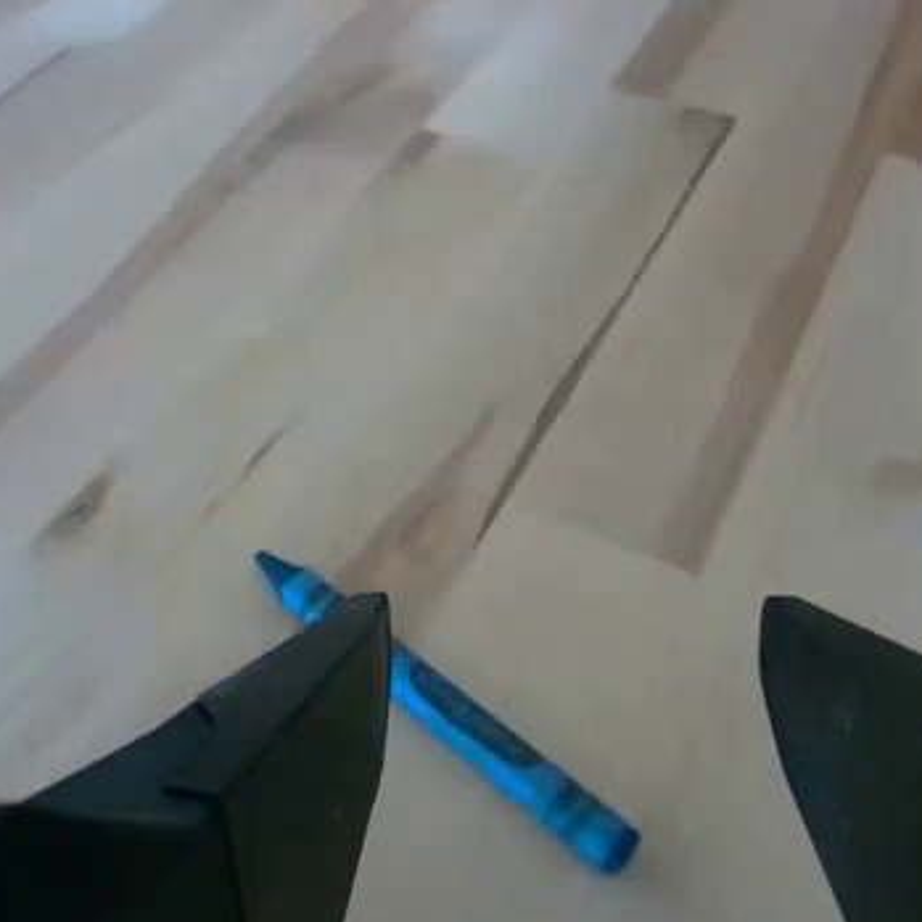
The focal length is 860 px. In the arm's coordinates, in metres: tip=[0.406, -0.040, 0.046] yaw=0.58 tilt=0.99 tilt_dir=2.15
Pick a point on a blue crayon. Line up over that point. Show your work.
Blue crayon: at (550, 793)
Spot straight below the gripper: (564, 758)
Error right in the image: about -0.003 m
Error up in the image: about -0.006 m
Image right, in the arm's axes = (cos(yaw), sin(yaw)) = (cos(0.58), sin(0.58)) = (0.836, 0.548)
Image up, in the arm's axes = (-sin(yaw), cos(yaw)) = (-0.548, 0.836)
Move = error right * image right + error up * image up = -0.003 * (0.836, 0.548) + (-0.006) * (-0.548, 0.836) = (0.001, -0.007) m
Target = tip + move = (0.406, -0.040) + (0.001, -0.007) = (0.407, -0.047) m
Distance to move = sqrt(0.001^2 + (-0.007)^2) = 0.007 m
Lined up to begin with (within 0.02 m)? 0.007 < 0.02, so yes
